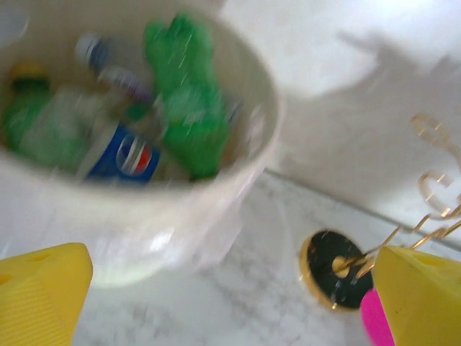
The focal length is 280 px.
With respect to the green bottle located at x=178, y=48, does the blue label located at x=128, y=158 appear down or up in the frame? down
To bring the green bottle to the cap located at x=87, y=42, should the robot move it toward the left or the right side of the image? left
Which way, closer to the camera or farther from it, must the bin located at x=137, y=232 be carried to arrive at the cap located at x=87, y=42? farther
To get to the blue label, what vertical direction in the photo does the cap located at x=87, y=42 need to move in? down
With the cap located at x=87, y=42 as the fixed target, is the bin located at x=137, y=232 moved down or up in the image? up
